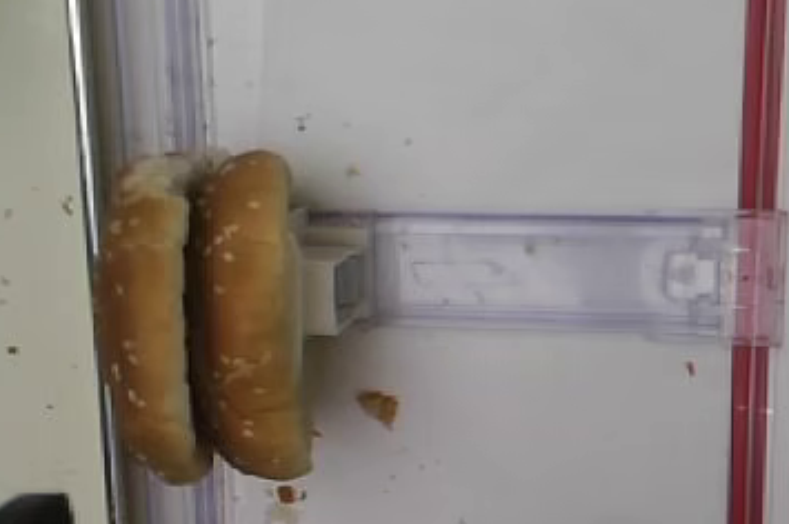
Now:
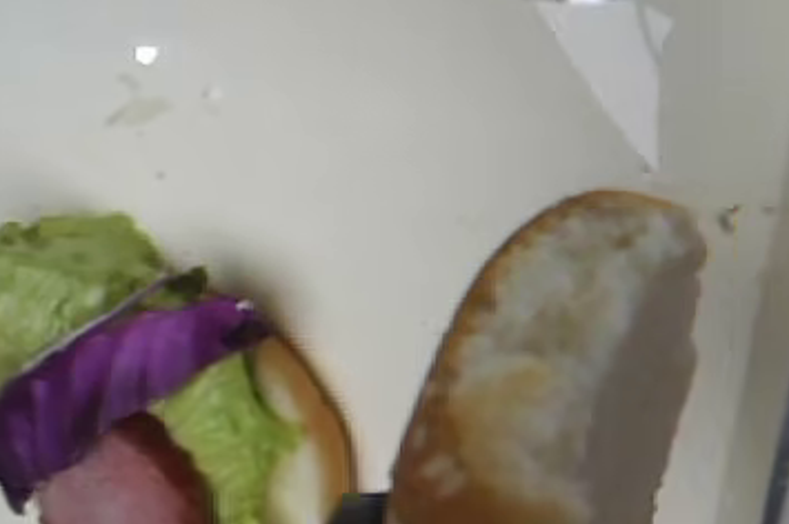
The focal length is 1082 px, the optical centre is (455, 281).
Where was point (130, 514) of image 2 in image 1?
out of view
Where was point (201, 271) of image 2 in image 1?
out of view
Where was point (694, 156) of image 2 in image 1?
[42, 170]
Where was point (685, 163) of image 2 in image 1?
[38, 175]
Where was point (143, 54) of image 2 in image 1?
out of view
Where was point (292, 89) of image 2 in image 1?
out of view
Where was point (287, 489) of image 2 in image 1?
out of view
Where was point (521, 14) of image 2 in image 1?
out of view
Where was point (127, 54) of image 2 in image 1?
out of view
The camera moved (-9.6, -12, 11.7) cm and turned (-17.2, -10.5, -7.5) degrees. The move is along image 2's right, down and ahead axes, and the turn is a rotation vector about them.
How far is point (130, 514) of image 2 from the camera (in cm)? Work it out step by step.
Match in image 1: out of view, so can't triangulate
Depth ~ 24.6 cm
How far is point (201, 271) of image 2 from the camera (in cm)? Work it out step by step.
Match in image 1: out of view, so can't triangulate
Depth ~ 23.2 cm
